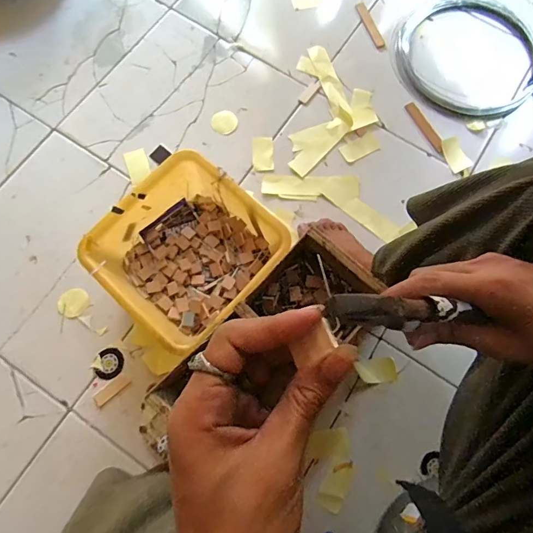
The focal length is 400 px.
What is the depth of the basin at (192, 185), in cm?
72.7
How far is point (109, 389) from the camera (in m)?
0.705
